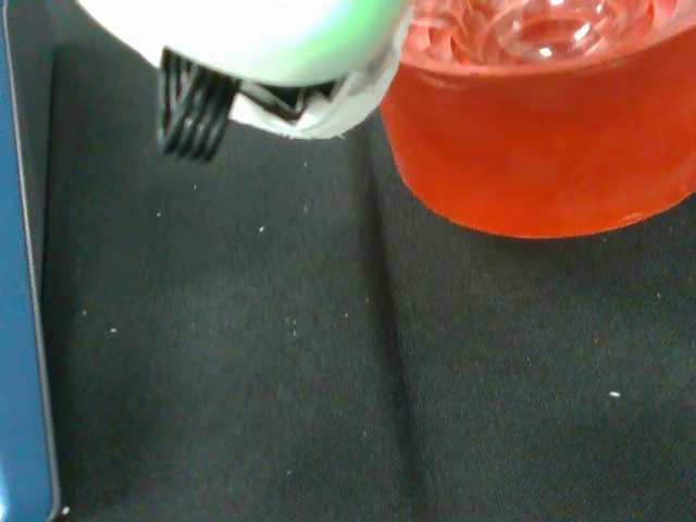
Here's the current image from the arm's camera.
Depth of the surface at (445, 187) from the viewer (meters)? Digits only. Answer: 0.168
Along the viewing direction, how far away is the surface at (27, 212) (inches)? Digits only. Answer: 7.1
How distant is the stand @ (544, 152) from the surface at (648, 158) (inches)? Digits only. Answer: 0.9
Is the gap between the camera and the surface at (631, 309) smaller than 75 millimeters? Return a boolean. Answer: False
